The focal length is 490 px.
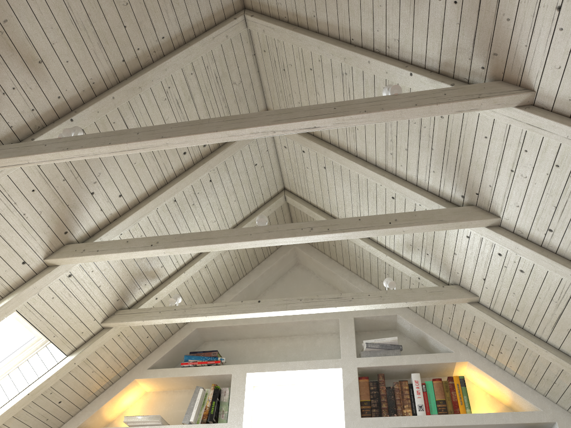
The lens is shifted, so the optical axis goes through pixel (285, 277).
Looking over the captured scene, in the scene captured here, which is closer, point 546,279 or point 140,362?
point 546,279

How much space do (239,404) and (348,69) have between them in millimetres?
1963

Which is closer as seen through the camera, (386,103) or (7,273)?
(386,103)

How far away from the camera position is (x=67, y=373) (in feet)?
9.45

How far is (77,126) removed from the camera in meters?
1.99

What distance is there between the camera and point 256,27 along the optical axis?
235 cm

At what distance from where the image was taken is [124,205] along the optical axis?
2528 millimetres

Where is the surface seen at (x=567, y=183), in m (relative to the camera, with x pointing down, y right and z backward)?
(-0.34, 1.00, -1.73)

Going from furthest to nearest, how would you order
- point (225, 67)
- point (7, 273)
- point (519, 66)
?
point (225, 67), point (7, 273), point (519, 66)

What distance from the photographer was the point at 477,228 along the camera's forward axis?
2165 millimetres

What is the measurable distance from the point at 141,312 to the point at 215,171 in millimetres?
926

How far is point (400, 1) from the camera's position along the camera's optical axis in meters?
1.75

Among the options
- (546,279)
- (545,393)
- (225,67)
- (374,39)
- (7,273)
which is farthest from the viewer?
(545,393)

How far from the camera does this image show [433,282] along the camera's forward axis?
2705 mm

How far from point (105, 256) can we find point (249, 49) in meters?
1.29

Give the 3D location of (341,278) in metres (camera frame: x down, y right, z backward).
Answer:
(0.00, 0.39, -3.44)

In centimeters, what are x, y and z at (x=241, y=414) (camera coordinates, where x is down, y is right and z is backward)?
(82, -26, -295)

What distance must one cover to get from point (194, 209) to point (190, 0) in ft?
3.57

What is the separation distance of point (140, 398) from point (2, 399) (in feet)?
2.86

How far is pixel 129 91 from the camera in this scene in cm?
217

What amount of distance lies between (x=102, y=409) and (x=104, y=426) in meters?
0.18

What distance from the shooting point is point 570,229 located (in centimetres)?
186

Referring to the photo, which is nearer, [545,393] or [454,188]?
[454,188]
